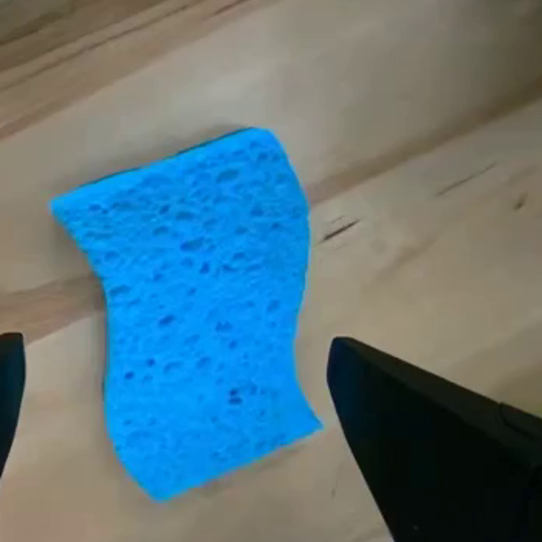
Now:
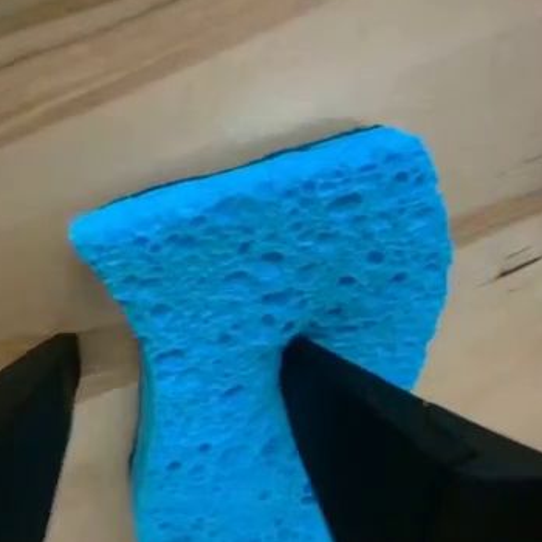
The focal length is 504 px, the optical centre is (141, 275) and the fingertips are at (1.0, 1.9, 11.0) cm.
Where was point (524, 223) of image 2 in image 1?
[334, 199]
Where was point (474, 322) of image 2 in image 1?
[316, 270]
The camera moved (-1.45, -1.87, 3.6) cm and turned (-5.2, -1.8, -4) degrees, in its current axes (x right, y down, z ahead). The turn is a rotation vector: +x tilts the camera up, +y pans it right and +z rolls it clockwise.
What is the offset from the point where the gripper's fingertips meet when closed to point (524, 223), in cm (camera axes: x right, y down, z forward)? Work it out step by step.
Match in image 1: (334, 199)
Lens distortion: small
Without the rotation = (334, 199) rotated by (5.2, 1.8, 4) degrees = (362, 165)
Disparity in x = 362 - 524 = -162 px
Pixels from centre = 362 - 141 = 221 px
Depth = (focal length · move right - pixels from centre · move ahead) / disparity = (504 · (-1.45) - 221 · 3.6) / (-162) = (-730.8 - 795.6) / (-162) = -1526.4 / (-162) = 9.4 cm
Right of the camera = (x - centre x) · depth / focal length = (524 - 141) · 9.4 / 504 = 7.1 cm
Down from the camera = (y - centre y) · depth / focal length = (223 - 275) · 9.4 / 504 = -1.0 cm
Offset = (right, down, depth) - fingertips = (7.1, -1.0, 9.4) - (1.0, 1.9, 11.0) = (6.1, -2.9, -1.6) cm
Is that point where the fingertips would close? no
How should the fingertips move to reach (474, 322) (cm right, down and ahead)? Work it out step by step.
Match in image 1: (316, 270)
Lens distortion: small
Without the rotation = (316, 270) rotated by (5.2, 1.8, 4) degrees = (336, 237)
Disparity in x = 336 - 474 = -138 px
Pixels from centre = 336 - 141 = 195 px
Depth = (focal length · move right - pixels from centre · move ahead) / disparity = (504 · (-1.45) - 195 · 3.6) / (-138) = (-730.8 - 702) / (-138) = -1432.8 / (-138) = 10.4 cm
Right of the camera = (x - centre x) · depth / focal length = (474 - 141) · 10.4 / 504 = 6.9 cm
Down from the camera = (y - centre y) · depth / focal length = (322 - 275) · 10.4 / 504 = 1.0 cm
Offset = (right, down, depth) - fingertips = (6.9, 1.0, 10.4) - (1.0, 1.9, 11.0) = (5.9, -0.9, -0.6) cm
Is that point where the fingertips would close? no
